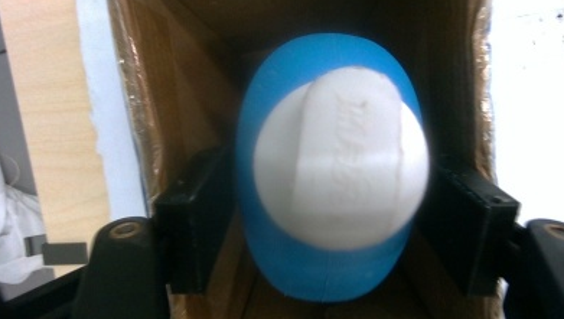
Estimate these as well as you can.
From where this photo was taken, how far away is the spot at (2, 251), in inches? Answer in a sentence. The z-distance from the camera to the spot at (2, 251) is 39.7 in.
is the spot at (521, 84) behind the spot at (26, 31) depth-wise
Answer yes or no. no
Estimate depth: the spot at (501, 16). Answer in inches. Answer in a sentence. From the lens, the spot at (501, 16) is about 8.8 in away.
